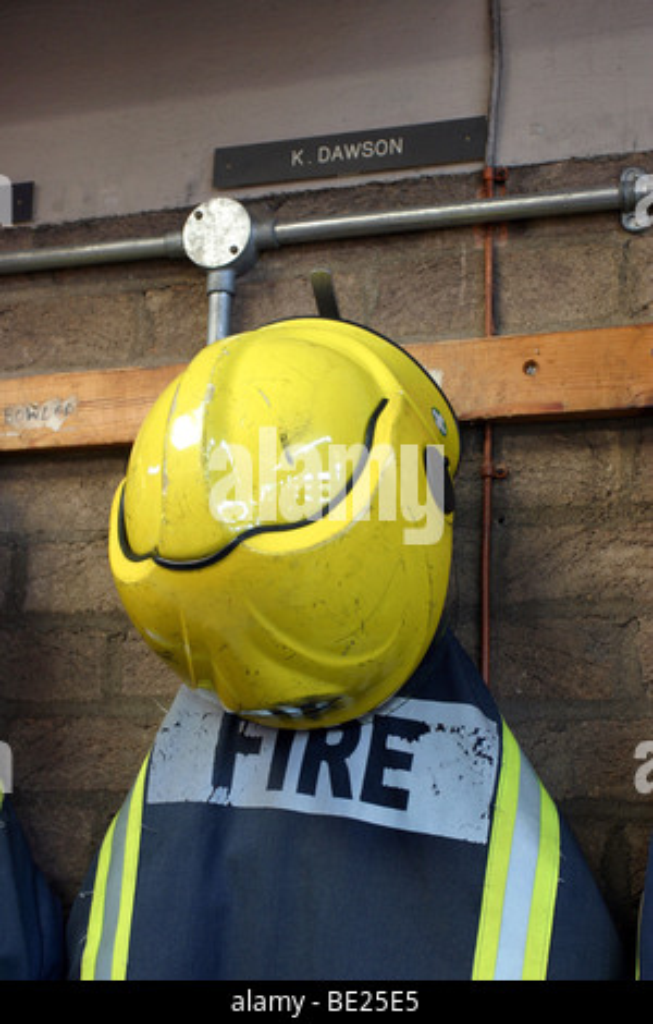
Between point 536,338 and the yellow fire helmet near 292,519, which is at greater depth?
Between point 536,338 and the yellow fire helmet near 292,519, the one lying at greater depth is point 536,338.
Can you tell me which is farther away, the navy blue jacket near 345,852 or the metal pipe near 447,214?
Of the navy blue jacket near 345,852 and the metal pipe near 447,214, the one with the larger depth is the metal pipe.
Which has the larger depth value, the black nameplate near 351,153 or point 173,439?
Of the black nameplate near 351,153 and point 173,439, the more distant from the viewpoint is the black nameplate near 351,153.
At what distance from the camera does point 48,837 appear (cm)?
The range from the camera to point 48,837 is 138 centimetres.
Does point 179,752 sit beyond the 80 centimetres mark from the camera?
Yes.
dist the black nameplate near 351,153 to the metal pipe near 447,214 (cm)?
The segment joining the black nameplate near 351,153 and the metal pipe near 447,214 has a length of 13 centimetres.
